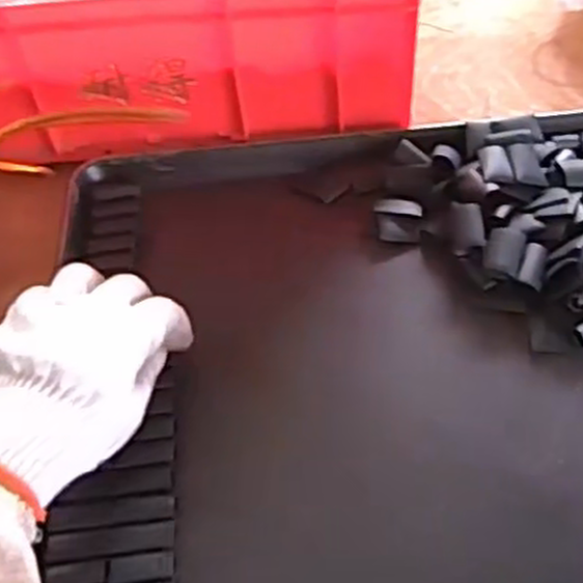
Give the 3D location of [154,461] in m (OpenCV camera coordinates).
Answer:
(-0.075, 0.092, 0.473)

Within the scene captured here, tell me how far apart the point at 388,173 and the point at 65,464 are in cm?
29.8

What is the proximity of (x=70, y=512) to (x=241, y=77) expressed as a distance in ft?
0.966

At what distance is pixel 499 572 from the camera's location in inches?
17.70

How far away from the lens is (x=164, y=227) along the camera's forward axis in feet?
1.890

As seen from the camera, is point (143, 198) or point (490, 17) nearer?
point (143, 198)

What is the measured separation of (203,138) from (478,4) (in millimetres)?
290

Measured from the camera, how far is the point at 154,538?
45.0 centimetres

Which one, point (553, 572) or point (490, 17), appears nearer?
point (553, 572)

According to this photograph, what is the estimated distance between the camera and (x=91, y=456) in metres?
0.421

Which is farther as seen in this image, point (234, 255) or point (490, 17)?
point (490, 17)

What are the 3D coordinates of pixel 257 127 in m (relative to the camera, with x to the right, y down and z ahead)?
(-0.024, -0.121, 0.599)

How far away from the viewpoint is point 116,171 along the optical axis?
23.36 inches

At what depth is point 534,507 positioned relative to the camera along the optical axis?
0.460 meters

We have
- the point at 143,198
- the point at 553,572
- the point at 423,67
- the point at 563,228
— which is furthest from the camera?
the point at 423,67

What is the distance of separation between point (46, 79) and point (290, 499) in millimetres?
323

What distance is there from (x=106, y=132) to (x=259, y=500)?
289 millimetres

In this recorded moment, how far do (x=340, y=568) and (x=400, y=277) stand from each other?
0.185 m

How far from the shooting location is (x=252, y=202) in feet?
1.945

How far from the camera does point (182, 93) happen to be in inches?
22.69

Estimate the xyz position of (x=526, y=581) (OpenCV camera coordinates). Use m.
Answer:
(0.124, 0.151, 0.445)

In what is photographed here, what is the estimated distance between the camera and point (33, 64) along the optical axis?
55.7cm

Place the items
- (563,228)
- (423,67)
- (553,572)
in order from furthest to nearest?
1. (423,67)
2. (563,228)
3. (553,572)
